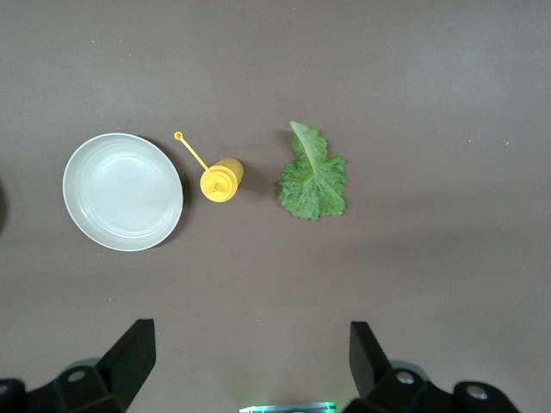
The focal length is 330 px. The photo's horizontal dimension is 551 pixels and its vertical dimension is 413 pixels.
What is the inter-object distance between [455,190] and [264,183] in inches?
12.86

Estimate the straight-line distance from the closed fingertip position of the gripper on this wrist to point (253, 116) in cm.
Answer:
43.3

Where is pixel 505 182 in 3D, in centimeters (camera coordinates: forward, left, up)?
(56.5, -39.1, 4.3)

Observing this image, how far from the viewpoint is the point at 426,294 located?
0.613m

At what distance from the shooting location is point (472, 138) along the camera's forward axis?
0.549 m

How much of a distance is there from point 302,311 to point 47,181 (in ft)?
1.657

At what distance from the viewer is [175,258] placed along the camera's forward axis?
0.599 metres

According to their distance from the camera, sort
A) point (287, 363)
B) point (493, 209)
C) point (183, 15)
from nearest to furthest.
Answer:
point (183, 15), point (493, 209), point (287, 363)

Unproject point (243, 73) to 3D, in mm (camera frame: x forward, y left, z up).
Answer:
(527, 54, 213)

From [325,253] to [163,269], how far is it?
296 mm

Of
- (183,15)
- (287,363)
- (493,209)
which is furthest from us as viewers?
(287,363)

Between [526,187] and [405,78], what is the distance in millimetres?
284

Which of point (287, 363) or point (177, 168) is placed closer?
point (177, 168)

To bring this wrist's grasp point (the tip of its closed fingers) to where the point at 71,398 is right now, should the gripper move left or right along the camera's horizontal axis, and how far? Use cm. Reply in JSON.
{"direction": "left", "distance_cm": 4.9}

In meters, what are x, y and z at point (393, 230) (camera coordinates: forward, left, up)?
(0.585, -0.203, -0.039)

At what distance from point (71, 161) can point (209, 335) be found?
1.288 ft

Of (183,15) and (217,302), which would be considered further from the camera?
(217,302)

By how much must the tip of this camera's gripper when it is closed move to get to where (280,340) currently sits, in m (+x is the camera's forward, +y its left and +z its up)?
(0.472, -0.016, -0.194)

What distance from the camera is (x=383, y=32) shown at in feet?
1.682

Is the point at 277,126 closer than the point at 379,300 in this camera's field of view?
Yes

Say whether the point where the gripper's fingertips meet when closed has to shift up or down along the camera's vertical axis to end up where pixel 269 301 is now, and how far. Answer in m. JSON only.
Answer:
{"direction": "down", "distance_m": 0.114}

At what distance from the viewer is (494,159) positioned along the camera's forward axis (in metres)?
0.557

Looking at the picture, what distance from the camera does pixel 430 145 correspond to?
0.552 metres

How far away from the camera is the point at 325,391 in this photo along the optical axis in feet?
2.174

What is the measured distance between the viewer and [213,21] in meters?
0.509

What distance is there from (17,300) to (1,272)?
61mm

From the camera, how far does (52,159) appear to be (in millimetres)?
559
